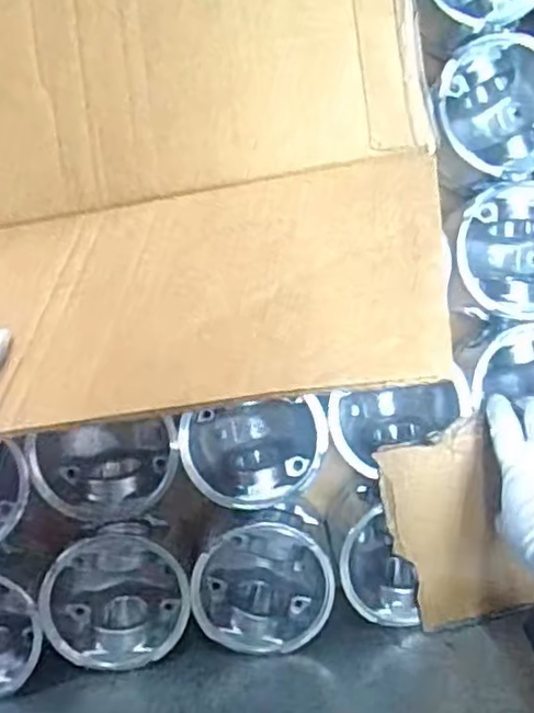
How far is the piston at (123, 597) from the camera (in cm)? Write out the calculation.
Edge pixels: (37, 601), (190, 601)
Real size ≈ 12.7 cm
Apparent size = 190 - 37 = 153 px
Focal length ≈ 690 px
Distance = focal length × real size / apparent size = 690 × 12.7 / 153 = 57.3 cm
